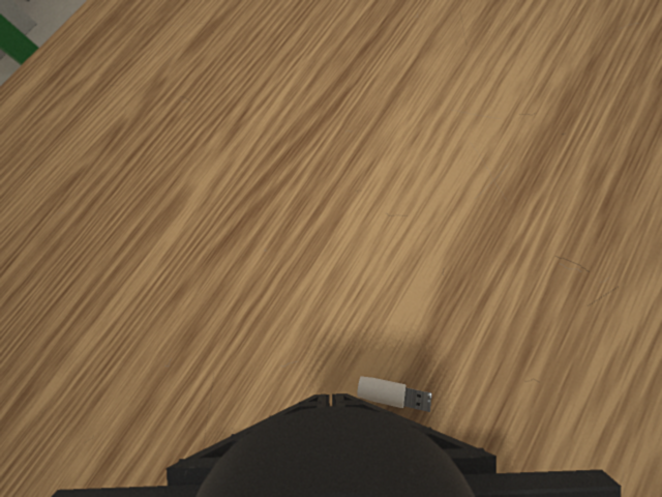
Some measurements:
Can you tell how far the plug near (393, 393) is from the camera in meters?
0.149 m.
Can you tell how far the point at (295, 103) is from the camera in meters?
0.247 m.
Can you tell how far the point at (21, 474) is from the camera in meters?
0.189 m.
Can you tell how far the point at (401, 59) is from the camera in meters?
0.238 m.
